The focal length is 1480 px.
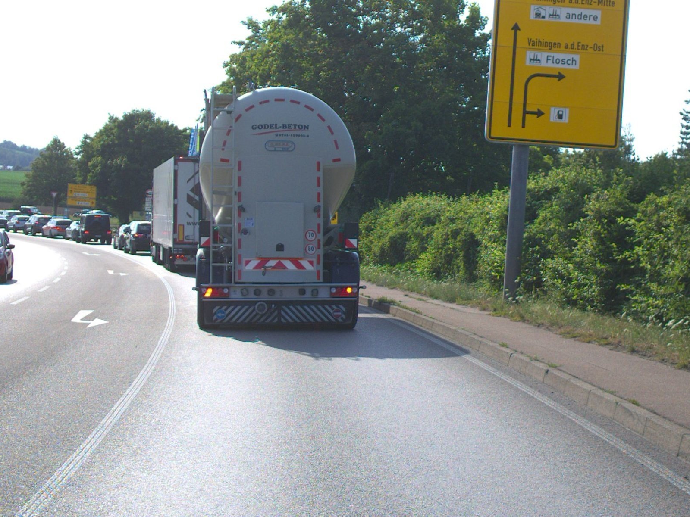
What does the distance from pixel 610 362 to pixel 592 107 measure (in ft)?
37.9

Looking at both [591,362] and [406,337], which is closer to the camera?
[591,362]

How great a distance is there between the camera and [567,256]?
2567 centimetres

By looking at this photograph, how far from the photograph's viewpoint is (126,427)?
459 inches

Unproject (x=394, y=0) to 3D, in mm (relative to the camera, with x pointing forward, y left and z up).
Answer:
(60800, -2052, 10576)

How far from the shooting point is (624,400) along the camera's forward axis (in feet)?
41.2

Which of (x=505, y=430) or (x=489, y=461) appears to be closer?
(x=489, y=461)

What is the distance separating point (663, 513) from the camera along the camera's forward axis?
27.1ft

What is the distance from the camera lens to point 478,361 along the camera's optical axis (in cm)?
1803

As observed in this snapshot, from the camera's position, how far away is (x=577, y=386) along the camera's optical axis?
556 inches

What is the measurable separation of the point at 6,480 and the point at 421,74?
172 ft

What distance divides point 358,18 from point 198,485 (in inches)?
2203

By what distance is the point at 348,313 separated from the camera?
73.8 feet

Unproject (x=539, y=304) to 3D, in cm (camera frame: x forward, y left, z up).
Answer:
(2383, -314, -73)

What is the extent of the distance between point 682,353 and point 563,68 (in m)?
11.6

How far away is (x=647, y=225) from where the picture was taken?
20.8 meters

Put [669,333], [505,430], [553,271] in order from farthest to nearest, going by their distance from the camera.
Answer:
[553,271] → [669,333] → [505,430]

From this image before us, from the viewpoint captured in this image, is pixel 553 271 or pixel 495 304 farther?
pixel 495 304

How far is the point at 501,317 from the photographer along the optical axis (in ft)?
81.0

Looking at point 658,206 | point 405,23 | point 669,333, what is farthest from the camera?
point 405,23

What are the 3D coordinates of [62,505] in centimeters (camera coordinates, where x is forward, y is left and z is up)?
(825, 157, -137)

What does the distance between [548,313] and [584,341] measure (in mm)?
4475

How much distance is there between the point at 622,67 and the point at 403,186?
30.5 metres
